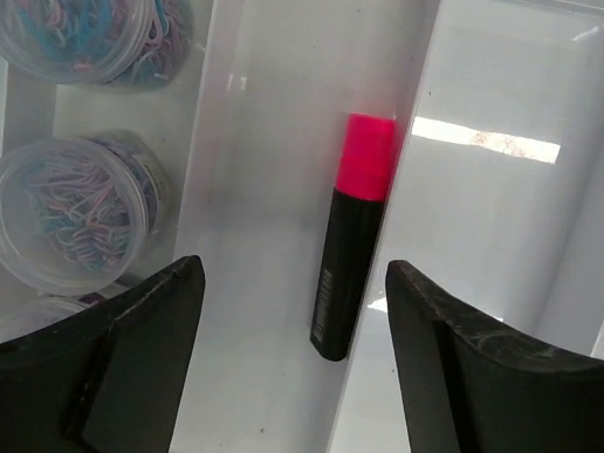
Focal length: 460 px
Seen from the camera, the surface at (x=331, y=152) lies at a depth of 204 millimetres.
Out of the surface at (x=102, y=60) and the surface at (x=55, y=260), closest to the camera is the surface at (x=102, y=60).
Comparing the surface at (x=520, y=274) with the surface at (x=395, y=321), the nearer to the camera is the surface at (x=395, y=321).
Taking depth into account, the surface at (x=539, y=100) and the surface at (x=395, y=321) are 123 millimetres apart.
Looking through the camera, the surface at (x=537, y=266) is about 206 millimetres away.
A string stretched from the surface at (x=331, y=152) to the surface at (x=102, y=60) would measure 98 millimetres.
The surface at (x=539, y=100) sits 191 millimetres from the camera.
